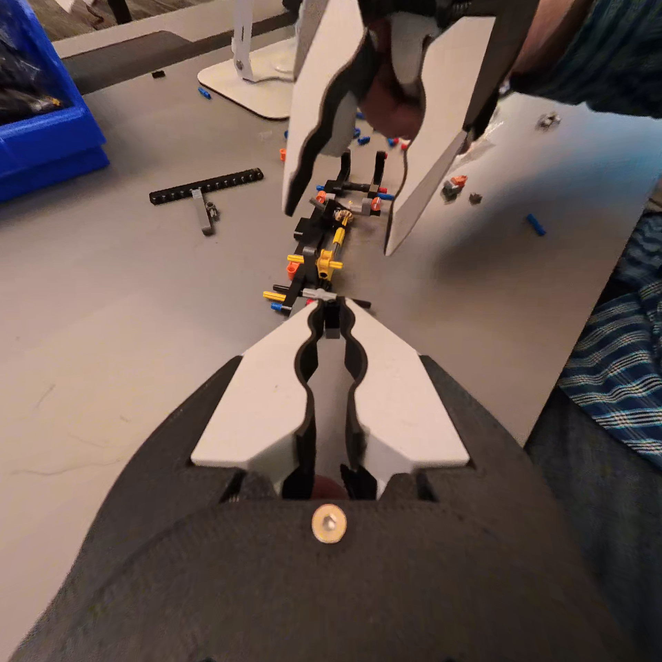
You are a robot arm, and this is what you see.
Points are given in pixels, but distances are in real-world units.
Distance (point column 412, row 442, point column 253, row 66) - 51 cm
point column 517, row 290 depth - 21 cm
distance from camera to point column 412, row 442 - 7 cm
larger camera distance point column 328, row 336 or point column 297, row 260 - Point column 297, row 260
point column 352, row 84 camera distance - 15 cm
